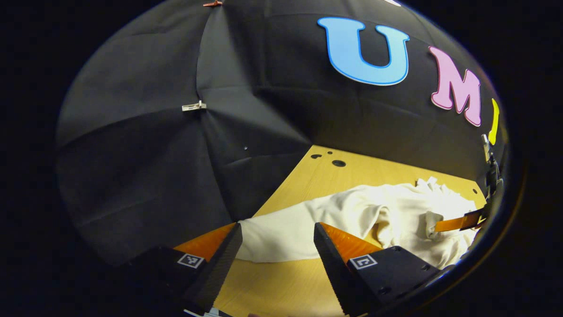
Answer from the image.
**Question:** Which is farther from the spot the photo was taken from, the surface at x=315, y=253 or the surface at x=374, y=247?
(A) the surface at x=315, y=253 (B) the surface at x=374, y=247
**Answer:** (A) the surface at x=315, y=253

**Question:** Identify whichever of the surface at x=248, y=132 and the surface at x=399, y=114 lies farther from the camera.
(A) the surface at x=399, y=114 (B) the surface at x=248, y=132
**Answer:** (B) the surface at x=248, y=132

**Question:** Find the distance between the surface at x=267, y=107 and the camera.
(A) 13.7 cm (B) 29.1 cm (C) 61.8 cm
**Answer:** (C) 61.8 cm

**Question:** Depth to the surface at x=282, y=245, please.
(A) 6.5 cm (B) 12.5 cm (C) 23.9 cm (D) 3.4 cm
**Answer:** (C) 23.9 cm

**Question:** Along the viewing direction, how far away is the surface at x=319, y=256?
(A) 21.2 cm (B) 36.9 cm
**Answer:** (A) 21.2 cm

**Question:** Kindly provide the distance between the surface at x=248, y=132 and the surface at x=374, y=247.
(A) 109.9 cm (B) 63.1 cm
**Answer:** (B) 63.1 cm

